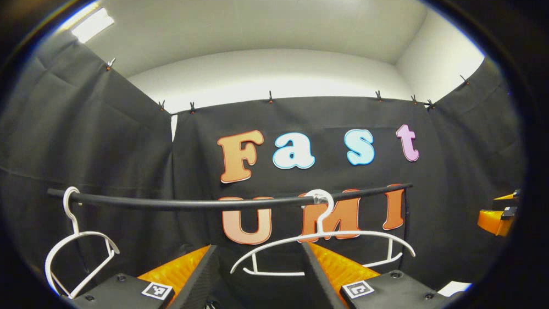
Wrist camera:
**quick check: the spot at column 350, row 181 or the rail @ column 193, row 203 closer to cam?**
The rail @ column 193, row 203

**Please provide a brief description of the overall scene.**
The photo is a wide-angle view of a space enclosed by black curtains, with colourful cut-out letters displayed on the back curtain. White hangers hang from a dark horizontal bar, and a gripper with orange and black fingers is visible in the foreground.

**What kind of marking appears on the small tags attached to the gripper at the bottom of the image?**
Black-and-white square fiducial-style markers

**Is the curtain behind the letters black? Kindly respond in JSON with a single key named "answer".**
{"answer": "yes"}

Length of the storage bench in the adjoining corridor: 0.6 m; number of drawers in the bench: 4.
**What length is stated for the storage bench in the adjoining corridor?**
The stated length of the storage bench is 0.6 m.

